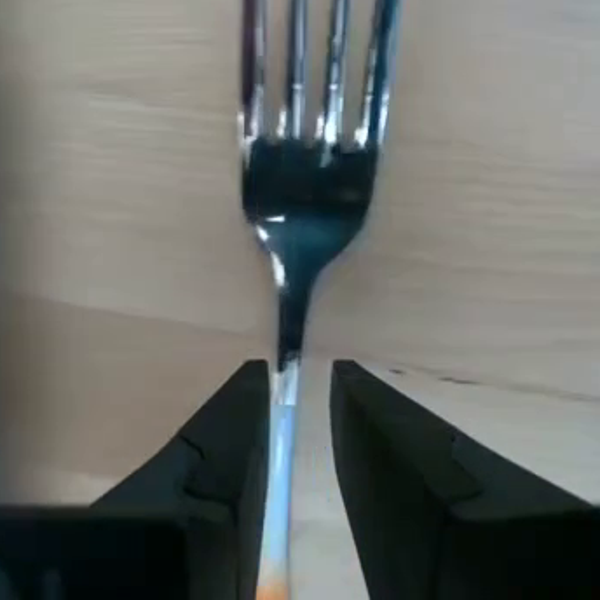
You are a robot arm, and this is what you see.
Is the arm lined up on the fork, give or take 1.8 cm? Return a boolean. False
In the approach direction, what's the distance between the fingertips and the fork? [centimetres] 2.1 cm.
